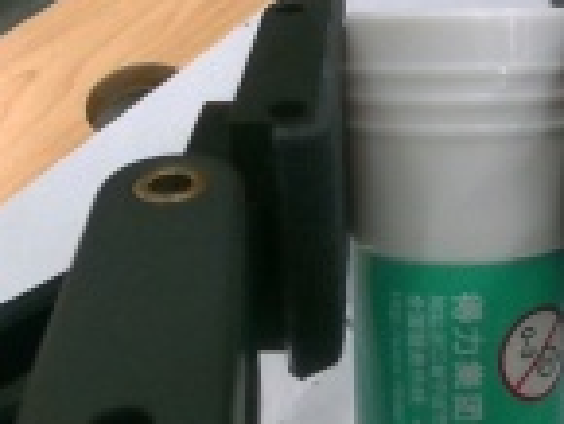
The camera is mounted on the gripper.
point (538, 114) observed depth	10 centimetres
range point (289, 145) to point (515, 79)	3 centimetres
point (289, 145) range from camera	8 centimetres
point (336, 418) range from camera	27 centimetres
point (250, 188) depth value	8 centimetres
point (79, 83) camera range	39 centimetres
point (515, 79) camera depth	9 centimetres
